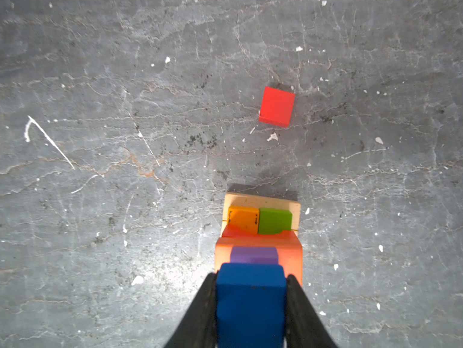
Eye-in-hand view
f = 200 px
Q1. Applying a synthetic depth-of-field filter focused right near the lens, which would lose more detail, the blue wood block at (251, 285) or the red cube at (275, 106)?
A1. The red cube.

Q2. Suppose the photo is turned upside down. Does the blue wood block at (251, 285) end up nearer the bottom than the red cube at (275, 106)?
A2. No.

